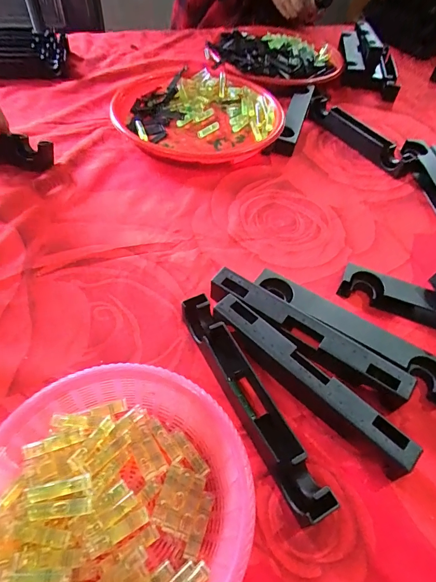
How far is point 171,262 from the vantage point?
40.3 centimetres

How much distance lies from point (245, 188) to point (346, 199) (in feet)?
0.440

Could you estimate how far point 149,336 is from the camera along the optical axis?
13.60 inches

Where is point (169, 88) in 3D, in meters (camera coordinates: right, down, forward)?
(-0.079, -0.330, 0.601)

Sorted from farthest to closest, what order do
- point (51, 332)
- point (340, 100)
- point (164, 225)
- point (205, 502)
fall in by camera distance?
point (340, 100)
point (164, 225)
point (51, 332)
point (205, 502)

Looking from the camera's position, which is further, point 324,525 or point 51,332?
point 51,332

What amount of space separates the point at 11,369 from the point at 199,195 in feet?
0.950

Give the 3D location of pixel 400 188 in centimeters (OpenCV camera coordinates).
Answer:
(25.6, -14.4, 51.7)

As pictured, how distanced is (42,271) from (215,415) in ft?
0.781

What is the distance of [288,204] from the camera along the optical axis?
0.474m

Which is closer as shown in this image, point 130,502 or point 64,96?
point 130,502

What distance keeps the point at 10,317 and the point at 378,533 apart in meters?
0.350

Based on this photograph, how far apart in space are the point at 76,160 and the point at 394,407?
468mm

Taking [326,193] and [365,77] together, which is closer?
[326,193]

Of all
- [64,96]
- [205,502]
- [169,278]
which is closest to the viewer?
[205,502]

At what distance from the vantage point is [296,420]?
1.002ft

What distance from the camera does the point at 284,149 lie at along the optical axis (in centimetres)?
54.0

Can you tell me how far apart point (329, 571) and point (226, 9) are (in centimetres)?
105.6

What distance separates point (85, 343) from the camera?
332mm

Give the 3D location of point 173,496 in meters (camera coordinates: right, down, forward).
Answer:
(-0.031, 0.145, 0.261)

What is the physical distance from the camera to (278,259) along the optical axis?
0.418 m

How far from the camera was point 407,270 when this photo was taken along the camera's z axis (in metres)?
0.418

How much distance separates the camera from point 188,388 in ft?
0.881
